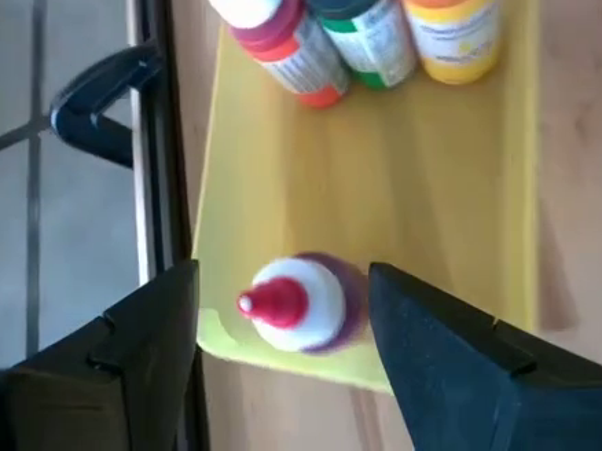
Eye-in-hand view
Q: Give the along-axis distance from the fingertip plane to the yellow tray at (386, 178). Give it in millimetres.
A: roughly 118 mm
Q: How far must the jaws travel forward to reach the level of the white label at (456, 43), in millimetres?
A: roughly 93 mm
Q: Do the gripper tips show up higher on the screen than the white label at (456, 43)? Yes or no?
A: no
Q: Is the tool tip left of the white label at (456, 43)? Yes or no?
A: yes
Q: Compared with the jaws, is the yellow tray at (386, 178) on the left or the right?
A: right
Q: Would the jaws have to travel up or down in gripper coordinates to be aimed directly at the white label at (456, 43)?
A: up
